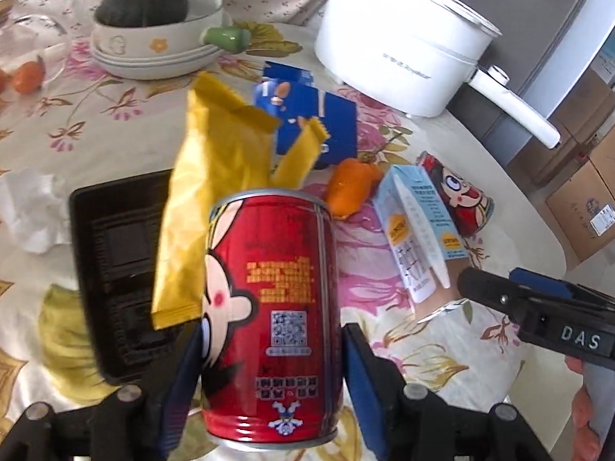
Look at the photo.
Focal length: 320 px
[request] Is less or more of the white electric pot at pixel x=409, y=55 found on the photo's left half than on its right half? Format: JSON
[reply] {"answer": "less"}
[request] For a person standing where the camera is and facing the same way, which hand, left or right, is farther from the white electric pot at pixel x=409, y=55? Format: JSON
[reply] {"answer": "left"}
